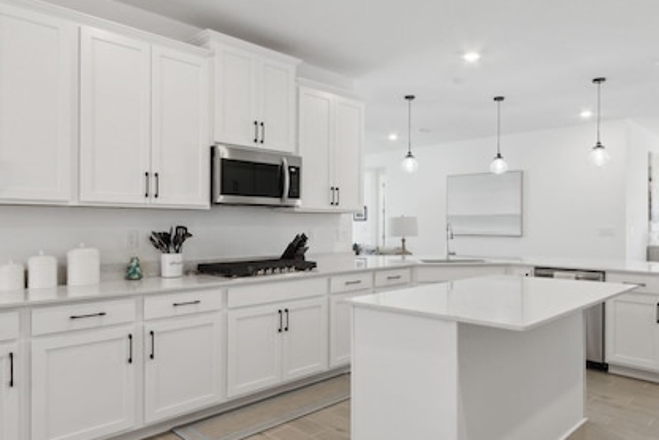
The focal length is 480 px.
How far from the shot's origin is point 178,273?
320 centimetres

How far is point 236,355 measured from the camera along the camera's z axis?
312 cm

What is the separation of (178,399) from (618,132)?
626 centimetres

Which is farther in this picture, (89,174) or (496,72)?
(496,72)

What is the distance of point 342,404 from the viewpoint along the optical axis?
3.26m

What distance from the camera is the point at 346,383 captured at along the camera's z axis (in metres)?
3.68

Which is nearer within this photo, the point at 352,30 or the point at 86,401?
the point at 86,401

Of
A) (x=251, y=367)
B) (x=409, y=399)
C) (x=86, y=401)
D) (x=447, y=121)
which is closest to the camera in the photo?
(x=409, y=399)

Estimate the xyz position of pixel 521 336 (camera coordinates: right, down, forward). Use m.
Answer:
(0.97, 0.59, 2.30)

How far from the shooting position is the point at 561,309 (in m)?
1.94

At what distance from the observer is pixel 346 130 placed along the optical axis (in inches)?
173

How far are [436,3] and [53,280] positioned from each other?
288cm

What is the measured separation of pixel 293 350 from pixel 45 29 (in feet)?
8.01

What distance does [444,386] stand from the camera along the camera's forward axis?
1.93 metres

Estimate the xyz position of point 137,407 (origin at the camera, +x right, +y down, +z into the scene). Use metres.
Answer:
(-1.05, 1.04, 2.68)

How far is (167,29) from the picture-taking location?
355 centimetres

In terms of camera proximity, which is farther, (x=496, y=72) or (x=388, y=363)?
(x=496, y=72)

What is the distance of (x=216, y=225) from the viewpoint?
12.3 feet

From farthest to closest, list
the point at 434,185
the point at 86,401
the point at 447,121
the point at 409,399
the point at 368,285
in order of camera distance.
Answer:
the point at 434,185 > the point at 447,121 > the point at 368,285 > the point at 86,401 > the point at 409,399

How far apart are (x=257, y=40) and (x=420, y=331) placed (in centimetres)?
282

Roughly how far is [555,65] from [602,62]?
15.5 inches

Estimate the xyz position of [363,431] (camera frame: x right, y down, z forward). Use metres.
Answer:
(0.17, 1.03, 2.27)

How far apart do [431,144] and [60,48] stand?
21.0ft
